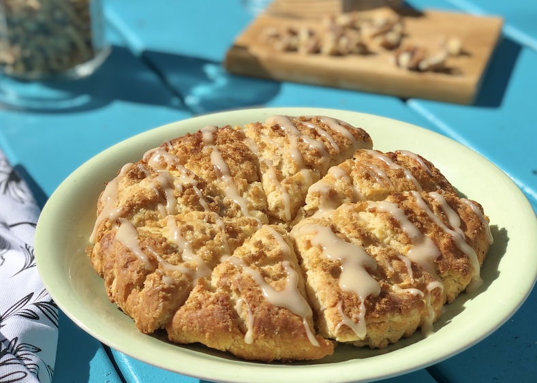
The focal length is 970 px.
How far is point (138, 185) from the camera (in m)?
0.55
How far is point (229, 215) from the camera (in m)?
0.54
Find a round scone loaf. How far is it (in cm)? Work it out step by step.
Location: (283, 238)
Opposite edges: (90, 238), (491, 241)
Size in pixels = √((491 − 90)² + (241 − 238)²) = 401 px
Physical size ≈ 21.5 cm
Distance = focal length × physical size / size in pixels = 970 × 21.5 / 401 = 52.0 cm
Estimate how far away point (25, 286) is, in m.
0.57
